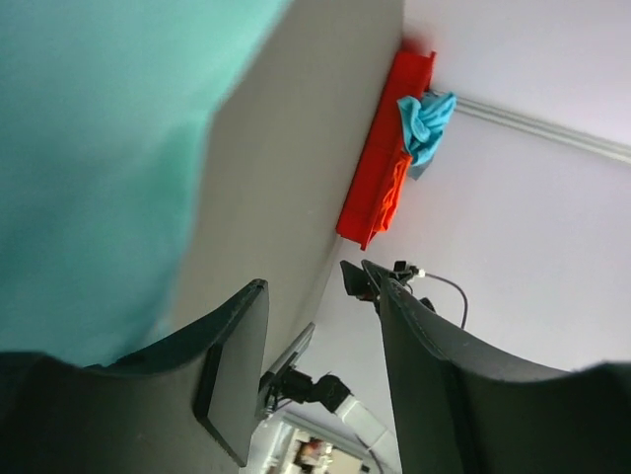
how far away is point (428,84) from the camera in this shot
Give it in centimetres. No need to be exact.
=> 97 centimetres
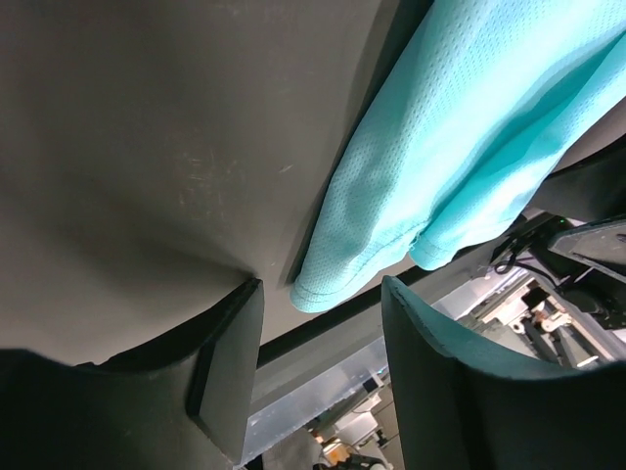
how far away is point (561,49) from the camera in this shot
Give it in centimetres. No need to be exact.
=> 13 centimetres
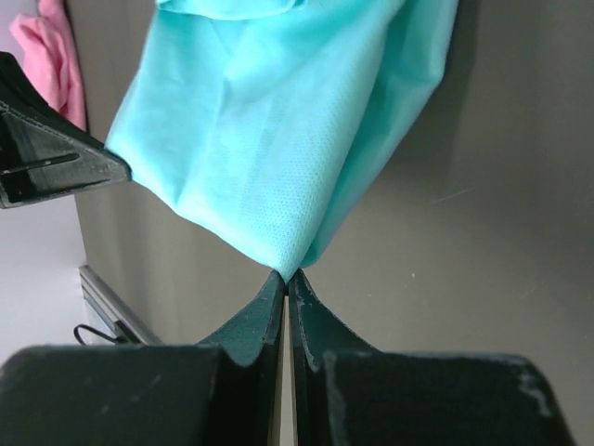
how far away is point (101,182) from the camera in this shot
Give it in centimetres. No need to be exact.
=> 25 centimetres
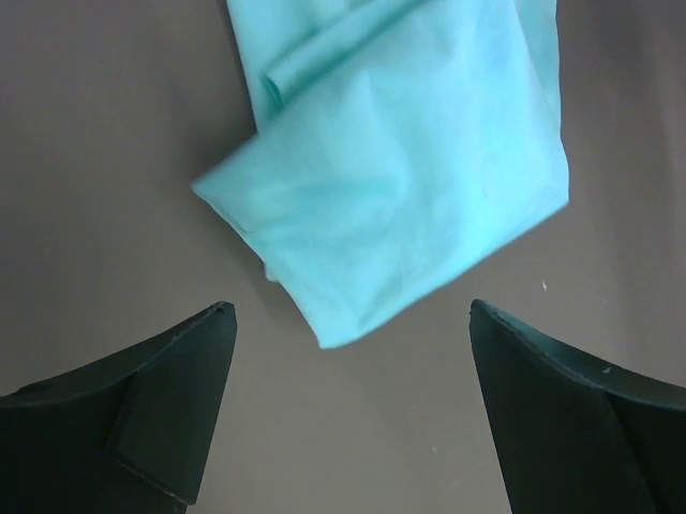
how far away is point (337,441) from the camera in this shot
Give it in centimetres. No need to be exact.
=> 29 centimetres
